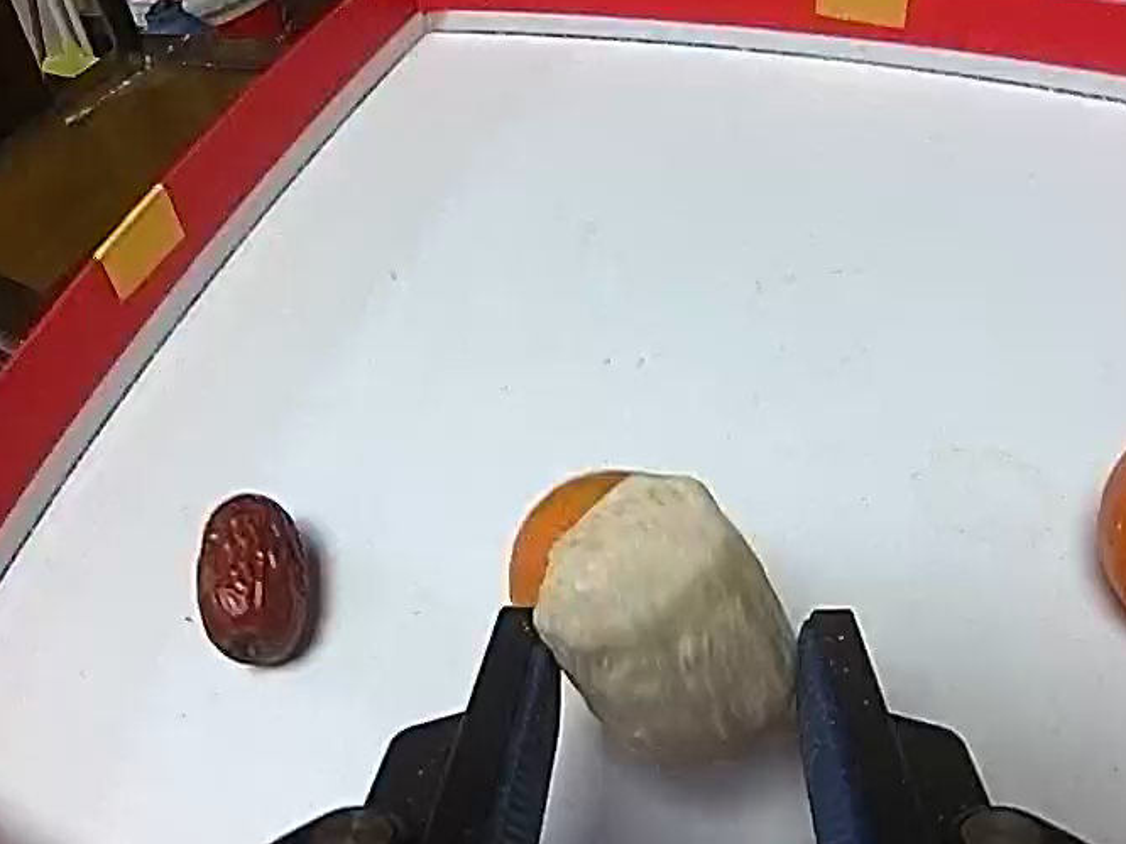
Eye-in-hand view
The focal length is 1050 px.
1. If the red-rimmed tray seen at 48,340 were shoved to the left across the picture, would it head toward the edge or the middle?
1) the middle
2) the edge
2
2. Suppose the image is mirrored across its vertical midline. Is the red-rimmed tray seen at 48,340 then right or left of centre?
1) left
2) right
2
